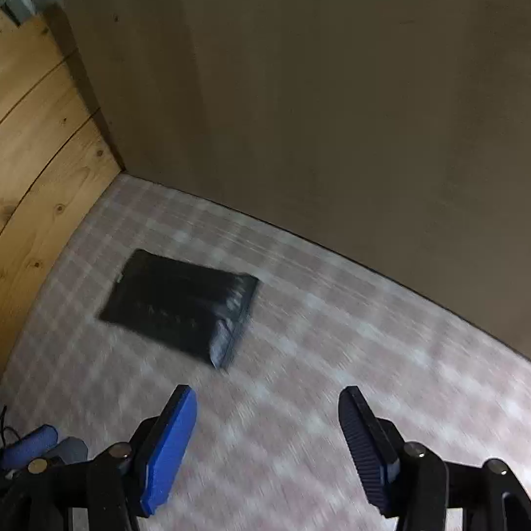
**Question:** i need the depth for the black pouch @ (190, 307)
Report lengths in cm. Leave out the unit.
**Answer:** 23.9

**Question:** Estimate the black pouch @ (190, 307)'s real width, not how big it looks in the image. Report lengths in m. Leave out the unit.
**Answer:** 0.071

